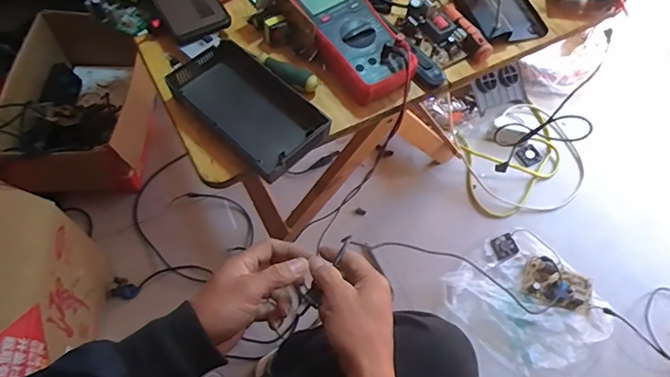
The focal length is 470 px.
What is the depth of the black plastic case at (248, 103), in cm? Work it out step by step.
Endpoints: (194, 57), (305, 156)
Real span: about 17.6 cm
Span in the image = sqrt((305 - 194)^2 + (156 - 57)^2) = 149 px
Distance = focal length * real span / span in the image = 470 * 17.6 / 149 = 55.5 cm
